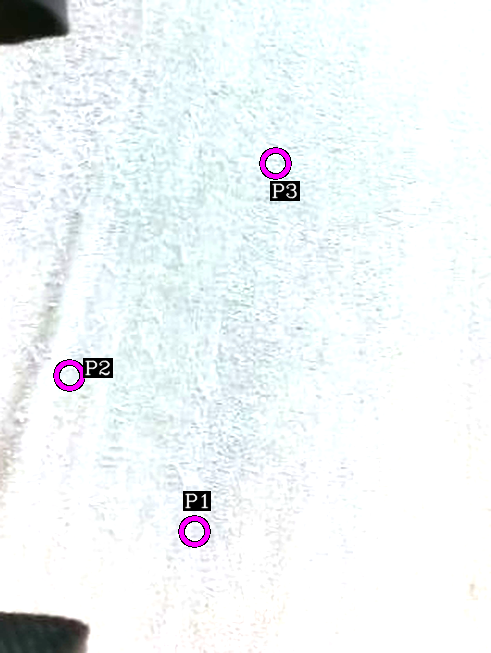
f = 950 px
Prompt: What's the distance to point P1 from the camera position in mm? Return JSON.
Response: {"answer_mm": 432}

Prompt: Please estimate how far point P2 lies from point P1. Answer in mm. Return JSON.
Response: {"answer_mm": 90}

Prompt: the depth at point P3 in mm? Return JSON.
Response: {"answer_mm": 510}

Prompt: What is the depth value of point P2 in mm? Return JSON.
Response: {"answer_mm": 419}

